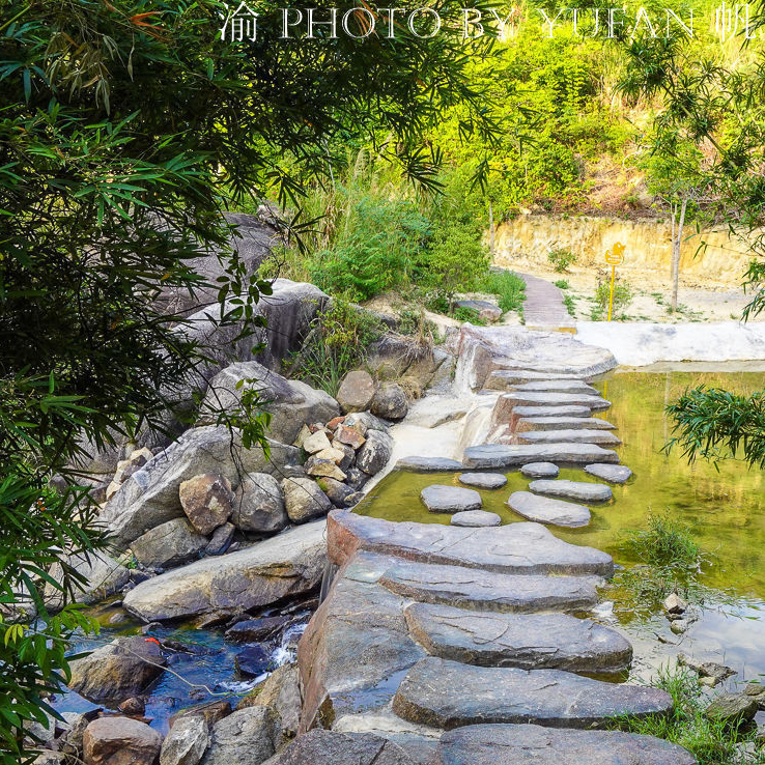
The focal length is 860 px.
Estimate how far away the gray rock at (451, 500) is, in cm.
501.2
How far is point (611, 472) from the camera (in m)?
5.715
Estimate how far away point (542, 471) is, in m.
5.664
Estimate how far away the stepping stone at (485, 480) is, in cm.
544.5
